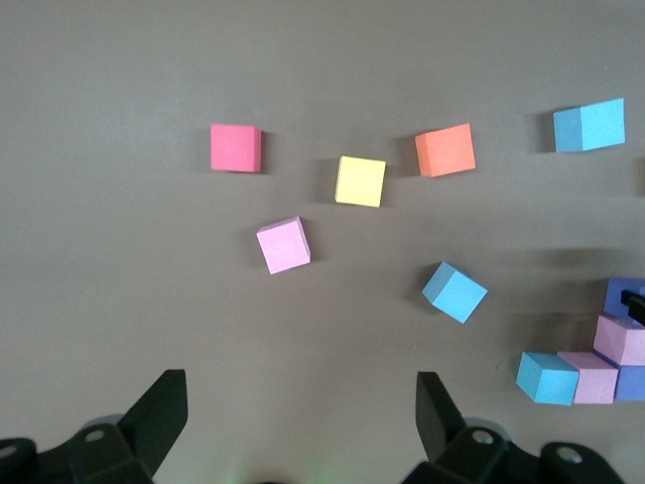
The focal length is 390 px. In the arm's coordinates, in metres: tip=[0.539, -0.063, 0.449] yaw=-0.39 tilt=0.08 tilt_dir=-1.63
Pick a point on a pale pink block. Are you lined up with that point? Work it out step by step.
Pale pink block: at (283, 241)
Going straight down, the gripper lands at: (311, 239)
Gap right in the picture ~ -0.039 m
Gap up in the picture ~ 0.006 m
Picture right, in the arm's axes = (cos(yaw), sin(yaw)) = (cos(-0.39), sin(-0.39)) = (0.925, -0.380)
Picture up, in the arm's axes = (-sin(yaw), cos(yaw)) = (0.380, 0.925)
Move = gap right * picture right + gap up * picture up = -0.039 * (0.925, -0.380) + 0.006 * (0.380, 0.925) = (-0.034, 0.020) m
Goal = tip + move = (0.539, -0.063) + (-0.034, 0.020) = (0.505, -0.043) m
Distance to move = sqrt((-0.034)**2 + 0.020**2) = 0.039 m
Lined up (within 0.02 m)? 0.039 >= 0.02, so no
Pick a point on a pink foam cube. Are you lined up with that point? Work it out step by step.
Pink foam cube: at (236, 143)
Going straight down, the gripper lands at: (311, 239)
Gap right in the picture ~ -0.097 m
Gap up in the picture ~ 0.142 m
Picture right, in the arm's axes = (cos(yaw), sin(yaw)) = (cos(-0.39), sin(-0.39)) = (0.925, -0.380)
Picture up, in the arm's axes = (-sin(yaw), cos(yaw)) = (0.380, 0.925)
Move = gap right * picture right + gap up * picture up = -0.097 * (0.925, -0.380) + 0.142 * (0.380, 0.925) = (-0.036, 0.168) m
Goal = tip + move = (0.539, -0.063) + (-0.036, 0.168) = (0.503, 0.105) m
Distance to move = sqrt((-0.036)**2 + 0.168**2) = 0.172 m
Lined up (within 0.02 m)? 0.172 >= 0.02, so no
